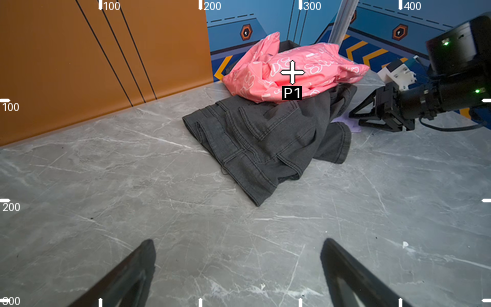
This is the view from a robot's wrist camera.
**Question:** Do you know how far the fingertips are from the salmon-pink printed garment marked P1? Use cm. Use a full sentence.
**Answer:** Right now, the salmon-pink printed garment marked P1 is 42 centimetres from the gripper tips.

